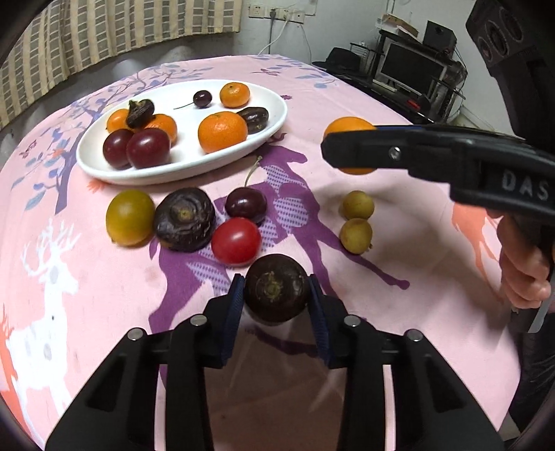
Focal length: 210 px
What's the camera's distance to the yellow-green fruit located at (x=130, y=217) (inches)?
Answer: ~4.6 inches.
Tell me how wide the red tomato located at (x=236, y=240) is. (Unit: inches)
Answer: ~1.1 inches.
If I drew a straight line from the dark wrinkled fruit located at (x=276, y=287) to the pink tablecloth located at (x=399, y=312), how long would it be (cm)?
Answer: ~9.3 centimetres.
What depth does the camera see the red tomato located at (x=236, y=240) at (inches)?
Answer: ~4.7 inches.
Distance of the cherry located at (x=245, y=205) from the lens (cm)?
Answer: ~14.0 centimetres.
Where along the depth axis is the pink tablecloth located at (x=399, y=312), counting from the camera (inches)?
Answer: ~4.8 inches.
